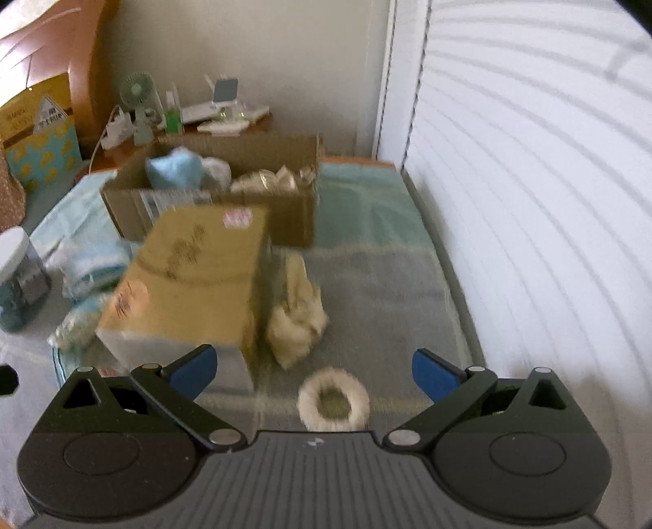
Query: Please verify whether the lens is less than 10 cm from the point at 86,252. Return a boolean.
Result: False
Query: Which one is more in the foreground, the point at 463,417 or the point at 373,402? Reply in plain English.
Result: The point at 463,417 is closer.
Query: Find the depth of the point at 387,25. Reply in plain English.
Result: 60.1 cm or so.
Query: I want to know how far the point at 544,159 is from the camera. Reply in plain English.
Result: The point at 544,159 sits about 14.5 cm away.
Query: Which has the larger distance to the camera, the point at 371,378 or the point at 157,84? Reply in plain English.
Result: Farther: the point at 157,84
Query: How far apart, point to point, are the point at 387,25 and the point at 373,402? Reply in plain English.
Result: My estimate is 90.4 cm.
